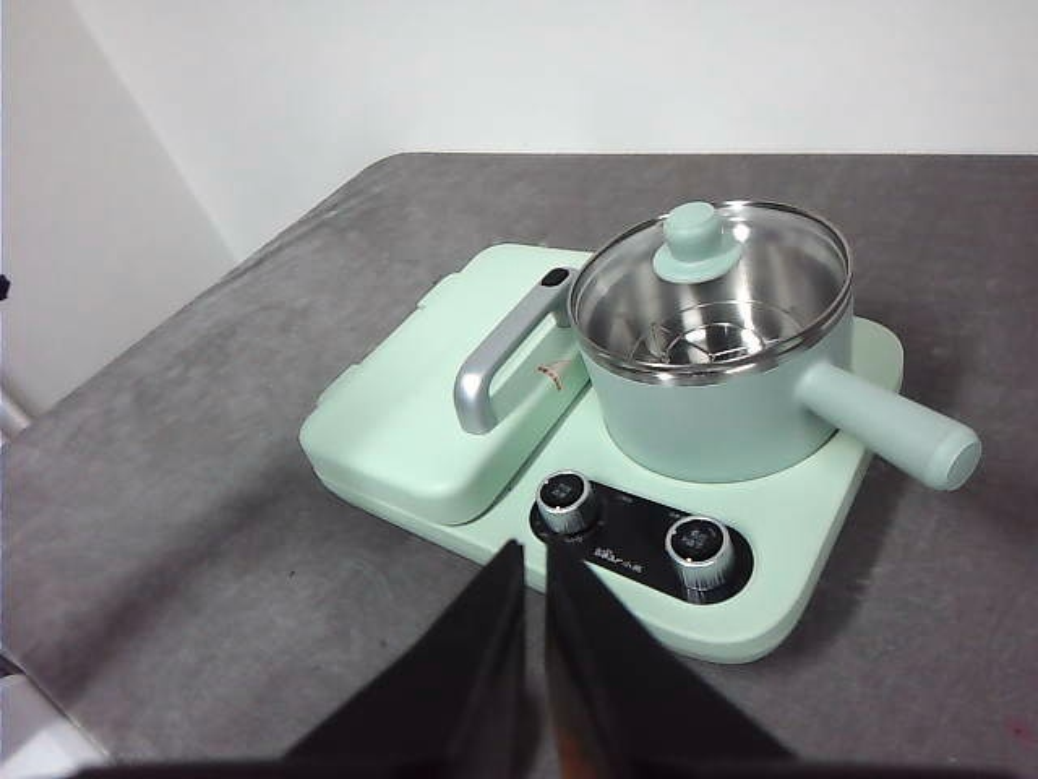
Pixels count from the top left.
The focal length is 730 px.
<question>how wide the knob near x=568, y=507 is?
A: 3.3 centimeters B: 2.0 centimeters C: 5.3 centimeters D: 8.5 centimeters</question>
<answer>A</answer>
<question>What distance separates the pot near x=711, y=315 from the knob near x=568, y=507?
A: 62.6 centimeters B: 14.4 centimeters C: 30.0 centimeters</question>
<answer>B</answer>
